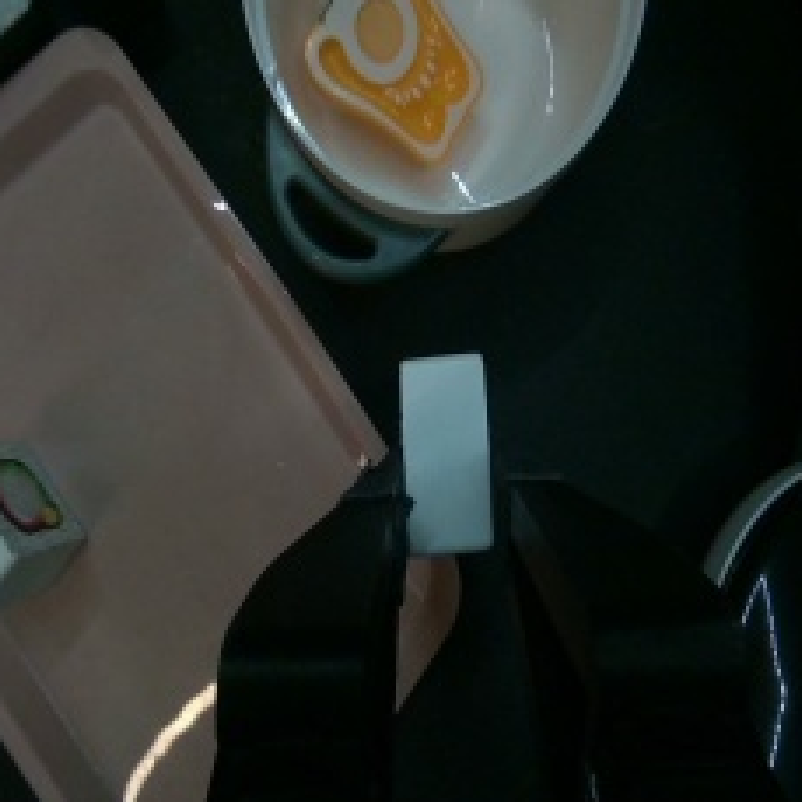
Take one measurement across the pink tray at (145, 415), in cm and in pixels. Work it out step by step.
Real span ≈ 13.5 cm
Opposite edges: (29, 443), (379, 443)
Span in the image = 379 − 29 = 350 px
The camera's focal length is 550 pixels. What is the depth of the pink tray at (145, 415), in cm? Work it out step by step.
Distance from the camera = focal length × real span / span in the image = 550 × 13.5 / 350 = 21.2 cm
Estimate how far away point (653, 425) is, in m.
0.209
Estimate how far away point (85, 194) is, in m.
0.212
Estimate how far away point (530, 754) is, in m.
0.201
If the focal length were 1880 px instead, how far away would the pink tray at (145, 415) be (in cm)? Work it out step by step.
Distance from the camera = focal length × real span / span in the image = 1880 × 13.5 / 350 = 72.5 cm
